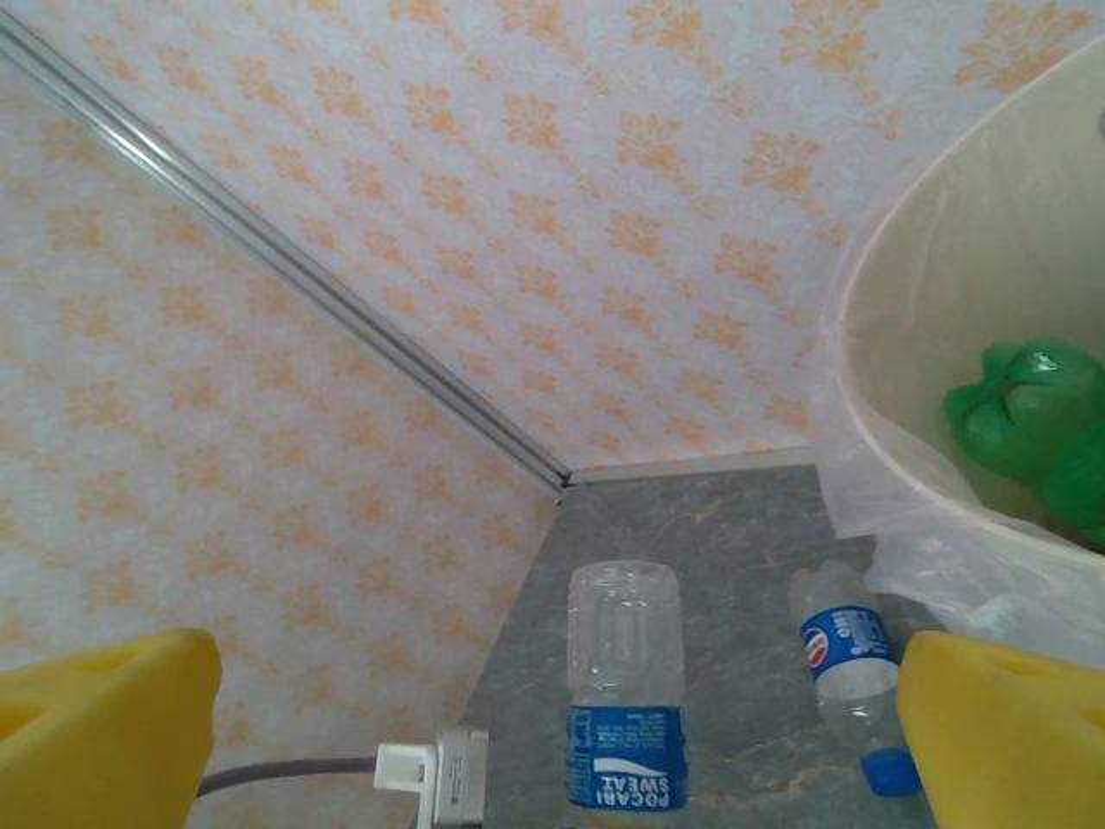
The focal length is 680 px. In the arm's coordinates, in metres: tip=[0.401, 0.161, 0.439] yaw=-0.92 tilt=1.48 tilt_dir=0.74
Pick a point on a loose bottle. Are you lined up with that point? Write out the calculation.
Loose bottle: pixel (846, 665)
Spot straight below the gripper: below the image
Gap right in the image ~ -0.071 m
Gap up in the image ~ 0.226 m
Image right, in the arm's axes = (cos(yaw), sin(yaw)) = (cos(-0.92), sin(-0.92)) = (0.606, -0.796)
Image up, in the arm's axes = (-sin(yaw), cos(yaw)) = (0.796, 0.606)
Move = gap right * image right + gap up * image up = -0.071 * (0.606, -0.796) + 0.226 * (0.796, 0.606) = (0.137, 0.193) m
Target = tip + move = (0.401, 0.161) + (0.137, 0.193) = (0.538, 0.354) m
Distance to move = sqrt(0.137**2 + 0.193**2) = 0.237 m
Lined up (within 0.02 m)? 0.237 >= 0.02, so no
